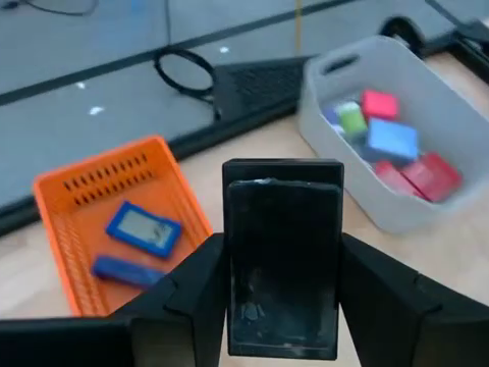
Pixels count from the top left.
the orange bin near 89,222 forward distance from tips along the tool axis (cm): 18.7
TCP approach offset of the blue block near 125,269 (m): 0.137
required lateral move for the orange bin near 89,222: left
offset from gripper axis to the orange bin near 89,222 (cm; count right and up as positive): -16.3, -8.4
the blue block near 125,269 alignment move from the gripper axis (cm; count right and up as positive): -11.2, -10.2
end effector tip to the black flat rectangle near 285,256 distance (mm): 17
